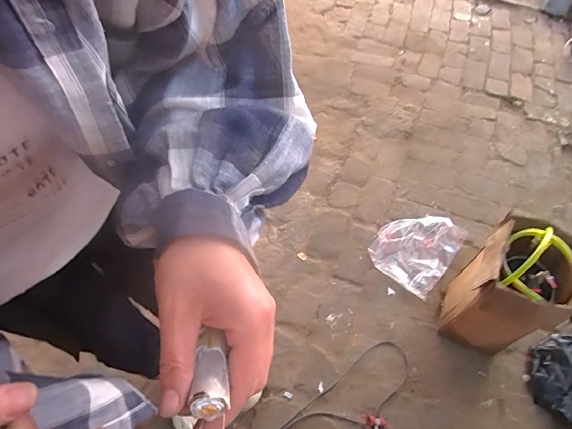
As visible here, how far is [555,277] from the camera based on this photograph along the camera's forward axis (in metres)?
0.847

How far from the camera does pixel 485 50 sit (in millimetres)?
2006

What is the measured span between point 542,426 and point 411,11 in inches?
86.48

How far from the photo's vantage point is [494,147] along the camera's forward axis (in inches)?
63.50

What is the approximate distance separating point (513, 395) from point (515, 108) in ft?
4.485

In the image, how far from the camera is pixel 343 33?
7.001ft

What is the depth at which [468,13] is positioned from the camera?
217.0 cm

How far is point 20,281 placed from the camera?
0.465 metres

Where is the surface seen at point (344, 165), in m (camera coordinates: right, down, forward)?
(0.261, -0.214, 1.617)

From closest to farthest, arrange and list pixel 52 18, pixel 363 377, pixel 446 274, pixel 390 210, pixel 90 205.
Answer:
1. pixel 52 18
2. pixel 90 205
3. pixel 363 377
4. pixel 446 274
5. pixel 390 210

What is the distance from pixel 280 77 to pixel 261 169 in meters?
0.107

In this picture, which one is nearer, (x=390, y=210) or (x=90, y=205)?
(x=90, y=205)

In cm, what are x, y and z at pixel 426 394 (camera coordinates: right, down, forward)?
(41.9, 53.4, 107.6)

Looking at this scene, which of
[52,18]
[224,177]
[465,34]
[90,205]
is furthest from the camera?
[465,34]

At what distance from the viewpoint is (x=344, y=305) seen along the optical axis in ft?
4.112

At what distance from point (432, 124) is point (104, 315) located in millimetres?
1600

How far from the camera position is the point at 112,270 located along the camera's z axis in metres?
0.583

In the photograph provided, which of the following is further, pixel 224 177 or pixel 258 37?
pixel 258 37

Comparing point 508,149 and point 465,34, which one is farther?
point 465,34

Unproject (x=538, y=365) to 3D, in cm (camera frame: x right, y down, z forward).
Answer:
(75.4, 44.9, 105.3)

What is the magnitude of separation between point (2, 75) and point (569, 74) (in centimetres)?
232.8

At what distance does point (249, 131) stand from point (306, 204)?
1205 millimetres

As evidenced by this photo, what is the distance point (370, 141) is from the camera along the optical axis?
1666 mm
